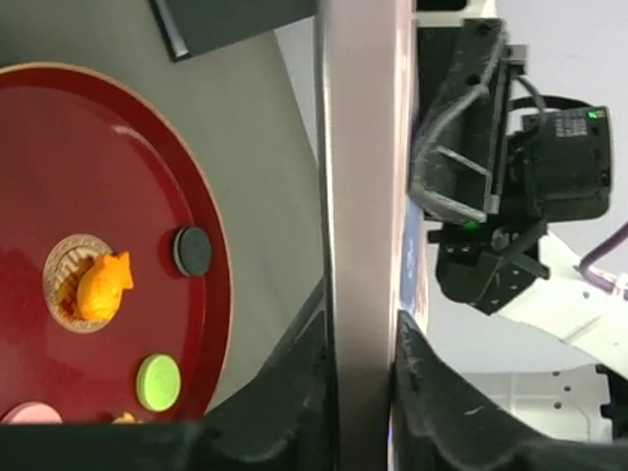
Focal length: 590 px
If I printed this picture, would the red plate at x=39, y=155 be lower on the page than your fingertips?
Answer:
No.
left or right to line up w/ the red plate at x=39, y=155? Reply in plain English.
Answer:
The red plate at x=39, y=155? left.
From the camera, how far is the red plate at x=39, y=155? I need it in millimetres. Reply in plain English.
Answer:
399 millimeters from the camera.
